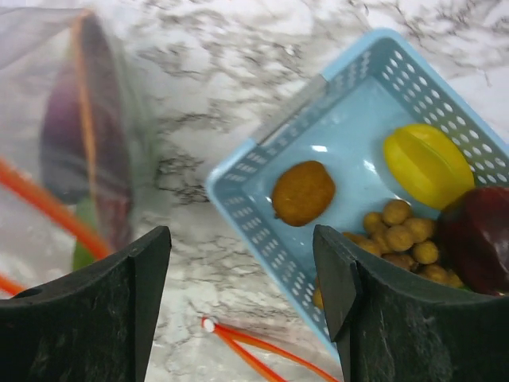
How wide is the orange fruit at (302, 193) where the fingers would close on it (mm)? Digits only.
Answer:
66
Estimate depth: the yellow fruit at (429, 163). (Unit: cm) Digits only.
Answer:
28
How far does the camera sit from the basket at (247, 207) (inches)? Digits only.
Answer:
13
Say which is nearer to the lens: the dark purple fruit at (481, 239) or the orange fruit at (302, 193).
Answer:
dark purple fruit
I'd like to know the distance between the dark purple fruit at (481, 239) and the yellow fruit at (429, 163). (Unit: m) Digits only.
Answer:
0.08
